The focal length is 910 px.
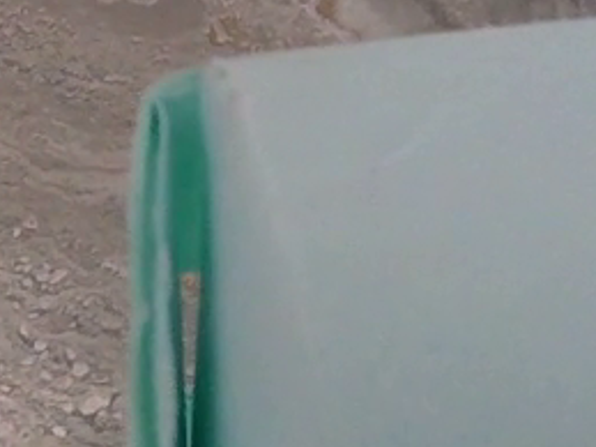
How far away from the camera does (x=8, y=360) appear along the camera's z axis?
0.18m

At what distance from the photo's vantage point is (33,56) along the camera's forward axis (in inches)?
7.33

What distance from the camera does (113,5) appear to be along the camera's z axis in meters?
0.19

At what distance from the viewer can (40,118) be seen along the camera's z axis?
186 millimetres
